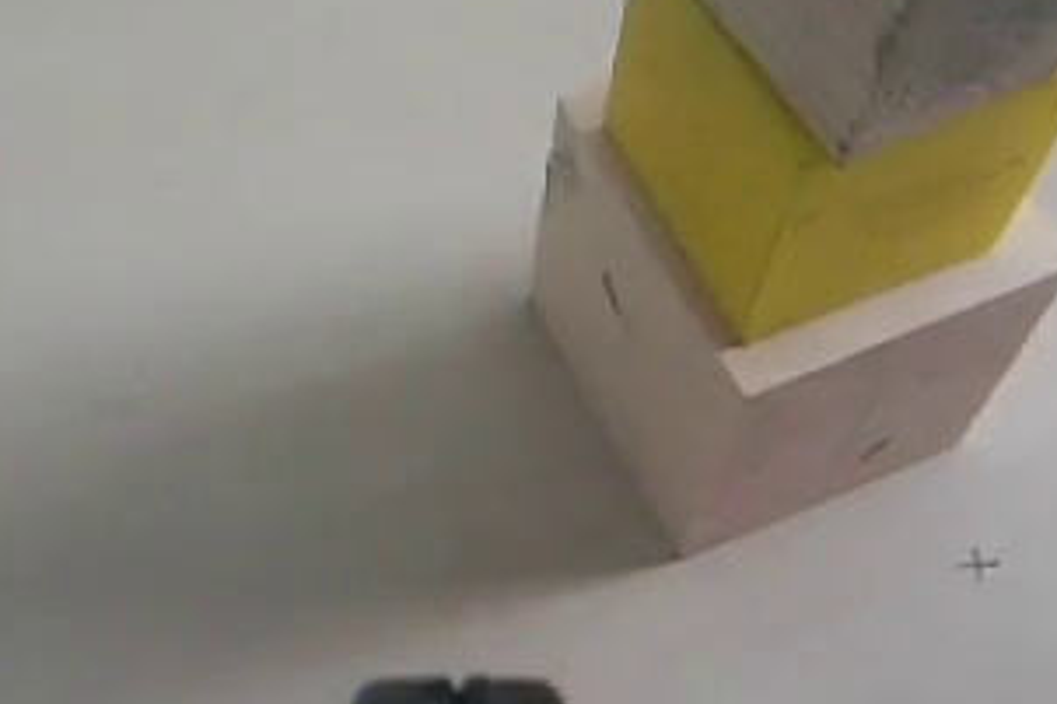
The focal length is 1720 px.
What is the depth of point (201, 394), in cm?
41.4
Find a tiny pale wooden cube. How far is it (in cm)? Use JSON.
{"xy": [736, 436], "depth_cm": 34.4}
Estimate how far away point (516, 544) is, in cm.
39.7
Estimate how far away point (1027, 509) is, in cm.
40.8
